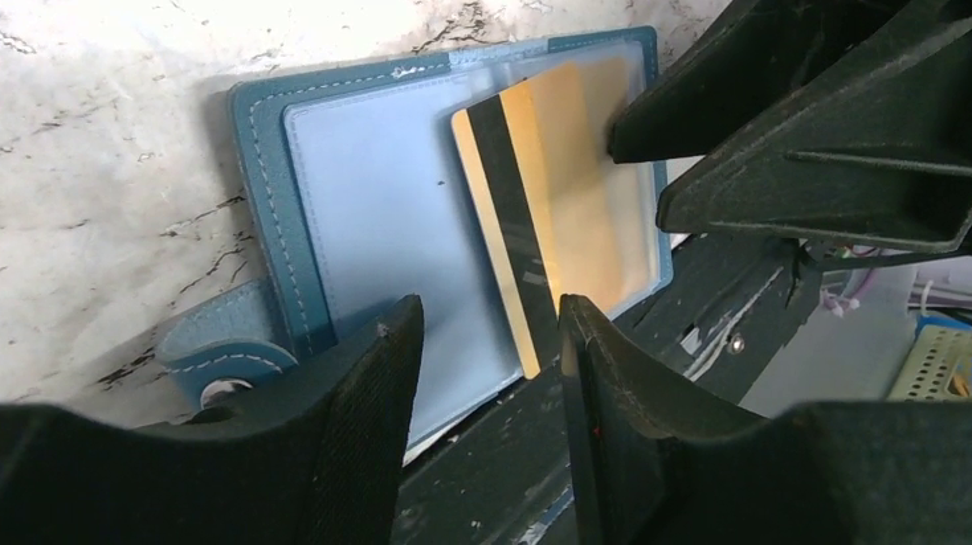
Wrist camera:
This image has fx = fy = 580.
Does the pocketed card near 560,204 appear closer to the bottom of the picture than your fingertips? no
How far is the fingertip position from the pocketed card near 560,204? 0.045 metres
